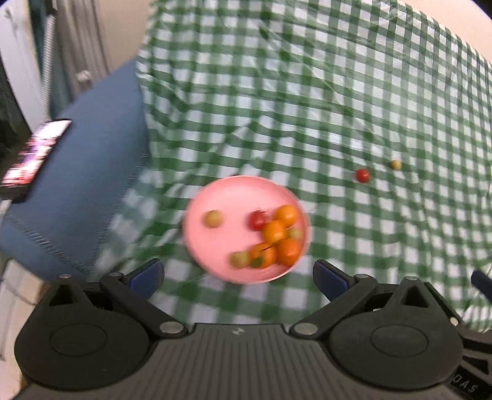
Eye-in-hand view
**Question:** With pixel x growing to the right, is the x of the cherry tomato at 363,175 minus the x of the red tomato at 258,218 positive or negative?
**Answer:** positive

**Question:** Which side should I shove the cherry tomato at 363,175 from, left or right, so it slides out of the frame across the closer side edge?
**Answer:** left

